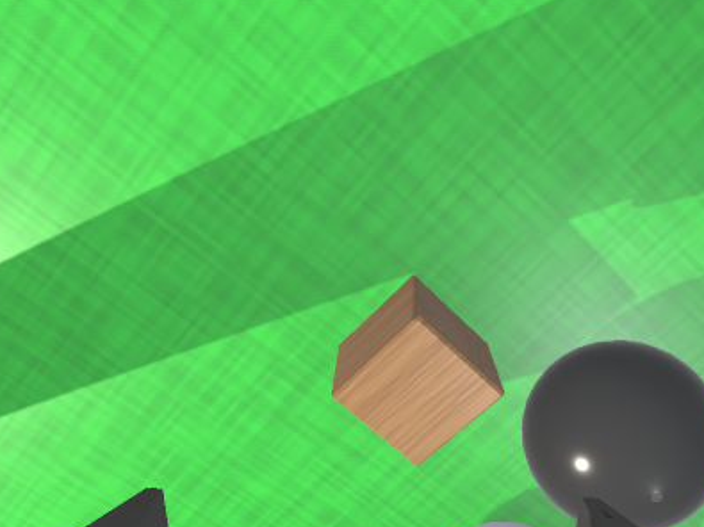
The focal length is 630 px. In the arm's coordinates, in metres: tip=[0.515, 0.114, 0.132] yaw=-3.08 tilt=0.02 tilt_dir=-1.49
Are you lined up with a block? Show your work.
Block: pixel (416, 372)
Where the gripper would land: (375, 385)
Gap right in the image ≈ 0.013 m
Gap up in the image ≈ 0.005 m
Image right, in the arm's axes = (cos(yaw), sin(yaw)) = (cos(-3.08), sin(-3.08)) = (-0.998, -0.062)
Image up, in the arm's axes = (-sin(yaw), cos(yaw)) = (0.062, -0.998)
Move = gap right × image right + gap up × image up = 0.013 × (-0.998, -0.062) + 0.005 × (0.062, -0.998) = (-0.013, -0.006) m
New position = tip + move = (0.515, 0.114) + (-0.013, -0.006) = (0.502, 0.108) m
Distance to move = √((-0.013)² + (-0.006)²) = 0.014 m
Lined up (within 0.02 m)? 0.014 < 0.02, so yes
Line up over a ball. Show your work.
Ball: pixel (624, 433)
Where the gripper would land: (375, 385)
Gap right in the image ≈ 0.076 m
Gap up in the image ≈ -0.004 m
Image right, in the arm's axes = (cos(yaw), sin(yaw)) = (cos(-3.08), sin(-3.08)) = (-0.998, -0.062)
Image up, in the arm's axes = (-sin(yaw), cos(yaw)) = (0.062, -0.998)
Move = gap right × image right + gap up × image up = 0.076 × (-0.998, -0.062) + (-0.004) × (0.062, -0.998) = (-0.076, -0.001) m
New position = tip + move = (0.515, 0.114) + (-0.076, -0.001) = (0.439, 0.113) m
Distance to move = √((-0.076)² + (-0.001)²) = 0.076 m
Already lined up (within 0.02 m)? 0.076 ≥ 0.02, so no
